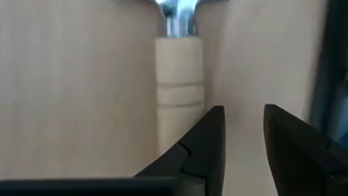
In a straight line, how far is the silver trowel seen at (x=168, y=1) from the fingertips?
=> Measured from the fingertips, the silver trowel seen at (x=168, y=1) is 5.1 cm away.
